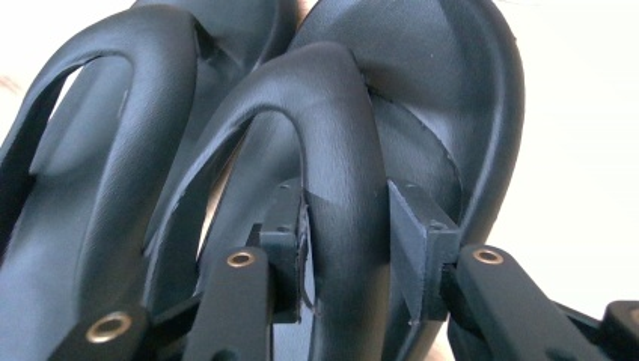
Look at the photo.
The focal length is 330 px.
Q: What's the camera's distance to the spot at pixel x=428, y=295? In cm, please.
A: 8cm
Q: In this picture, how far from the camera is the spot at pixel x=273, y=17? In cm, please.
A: 17cm
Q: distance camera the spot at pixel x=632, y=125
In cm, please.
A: 13cm
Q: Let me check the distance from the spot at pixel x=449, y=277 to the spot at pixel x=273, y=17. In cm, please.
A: 16cm
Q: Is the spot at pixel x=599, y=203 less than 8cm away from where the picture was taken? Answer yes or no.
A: no
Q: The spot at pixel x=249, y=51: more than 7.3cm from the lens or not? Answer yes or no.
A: yes
